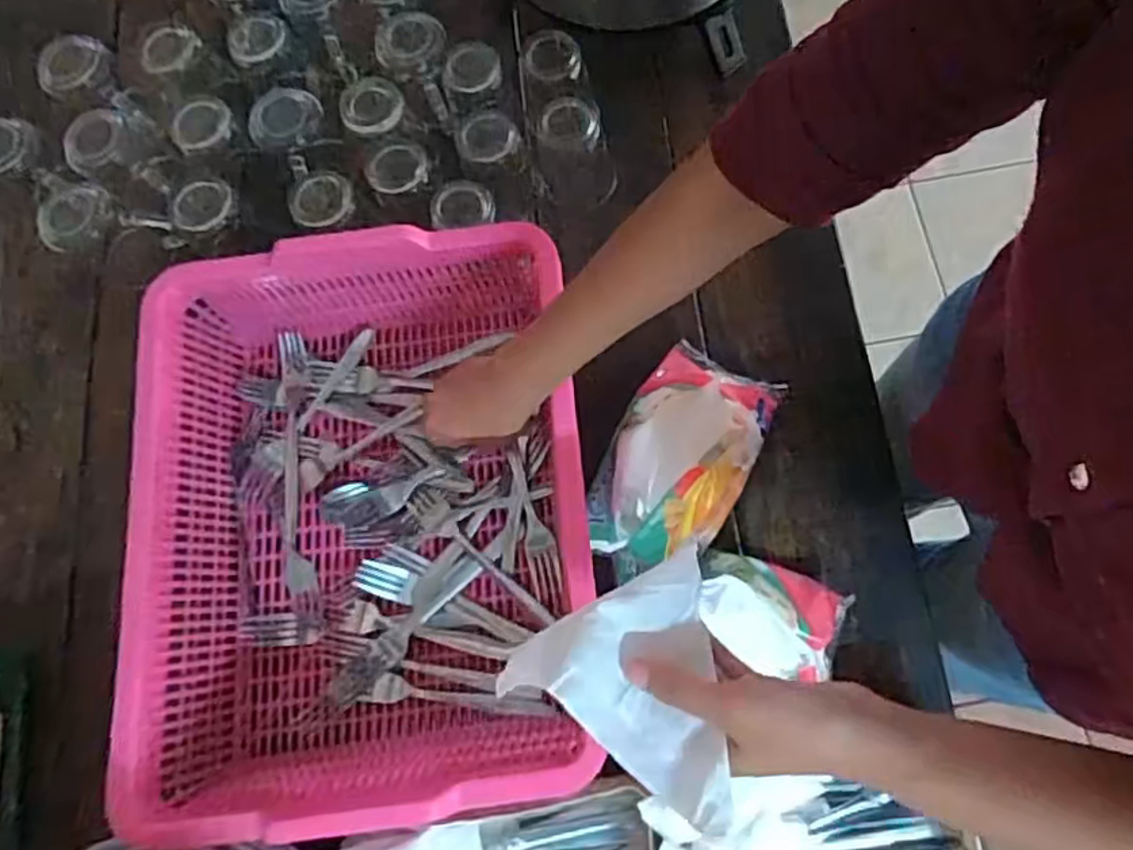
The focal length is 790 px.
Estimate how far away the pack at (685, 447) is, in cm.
62.9
